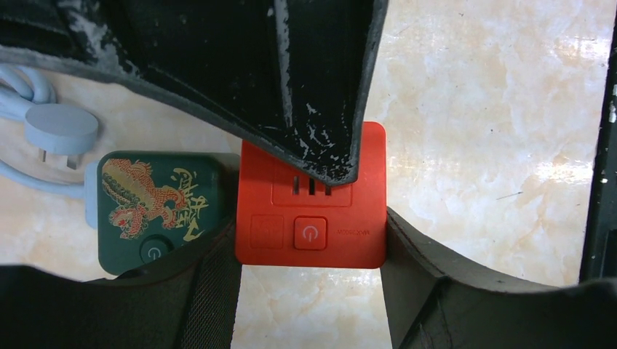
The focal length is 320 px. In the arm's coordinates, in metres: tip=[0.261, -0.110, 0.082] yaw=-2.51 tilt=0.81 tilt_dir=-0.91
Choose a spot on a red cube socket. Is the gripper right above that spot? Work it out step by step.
Red cube socket: pixel (309, 225)
Going straight down, the gripper lands at: (313, 215)
Error right in the picture ≈ -0.001 m
Error up in the picture ≈ 0.002 m
Picture right, in the arm's axes = (cos(yaw), sin(yaw)) = (cos(-2.51), sin(-2.51)) = (-0.807, -0.590)
Picture up, in the arm's axes = (-sin(yaw), cos(yaw)) = (0.590, -0.807)
Move = error right * picture right + error up * picture up = -0.001 * (-0.807, -0.590) + 0.002 * (0.590, -0.807) = (0.002, -0.001) m
New position = tip + move = (0.261, -0.110) + (0.002, -0.001) = (0.263, -0.111) m
Distance to move = sqrt(0.002^2 + (-0.001)^2) = 0.002 m
Lined up (within 0.02 m)? 0.002 < 0.02, so yes
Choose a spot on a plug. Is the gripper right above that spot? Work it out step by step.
Plug: pixel (60, 126)
Going straight down, the gripper lands at: (313, 215)
Error right in the picture ≈ -0.160 m
Error up in the picture ≈ 0.047 m
Picture right, in the arm's axes = (cos(yaw), sin(yaw)) = (cos(-2.51), sin(-2.51)) = (-0.807, -0.590)
Picture up, in the arm's axes = (-sin(yaw), cos(yaw)) = (0.590, -0.807)
Move = error right * picture right + error up * picture up = -0.160 * (-0.807, -0.590) + 0.047 * (0.590, -0.807) = (0.157, 0.056) m
New position = tip + move = (0.261, -0.110) + (0.157, 0.056) = (0.418, -0.054) m
Distance to move = sqrt(0.157^2 + 0.056^2) = 0.167 m
Lined up (within 0.02 m)? 0.167 >= 0.02, so no
